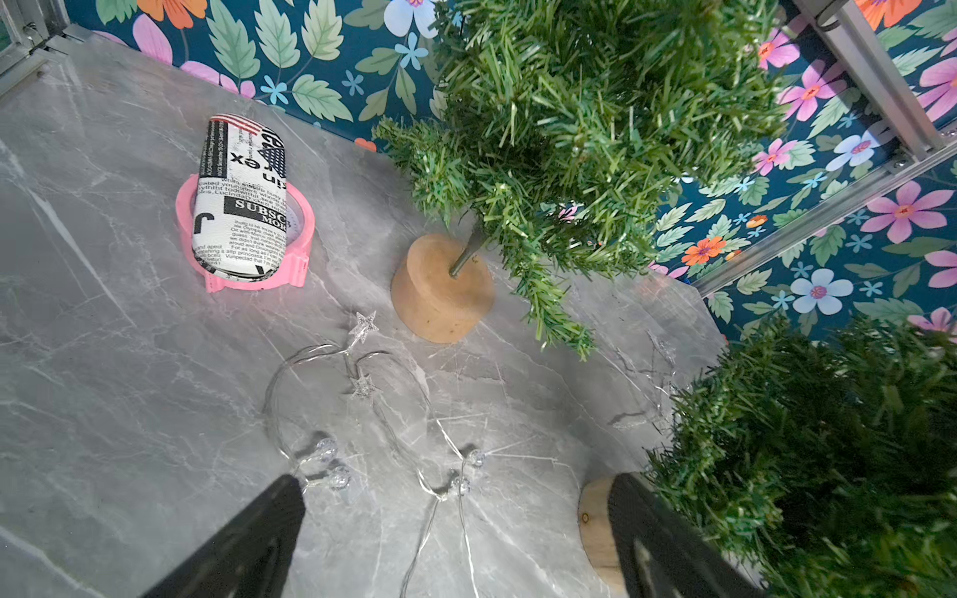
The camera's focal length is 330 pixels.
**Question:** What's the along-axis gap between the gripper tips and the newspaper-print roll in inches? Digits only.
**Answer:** 7.2

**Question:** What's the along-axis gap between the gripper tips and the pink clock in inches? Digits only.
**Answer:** 8.9

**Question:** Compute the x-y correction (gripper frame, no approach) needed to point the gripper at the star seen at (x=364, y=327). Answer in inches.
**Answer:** left: 3.9; down: 3.3

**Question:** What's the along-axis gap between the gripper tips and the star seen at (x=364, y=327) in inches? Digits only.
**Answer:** 8.9

